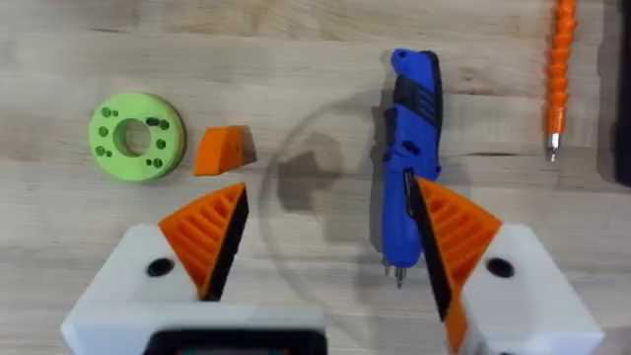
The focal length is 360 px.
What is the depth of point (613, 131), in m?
0.365
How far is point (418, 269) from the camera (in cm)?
38.3
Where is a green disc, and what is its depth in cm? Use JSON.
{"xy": [130, 106], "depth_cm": 35.0}
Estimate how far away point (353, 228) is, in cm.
37.9
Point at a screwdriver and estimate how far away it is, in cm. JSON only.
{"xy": [412, 116], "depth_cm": 33.0}
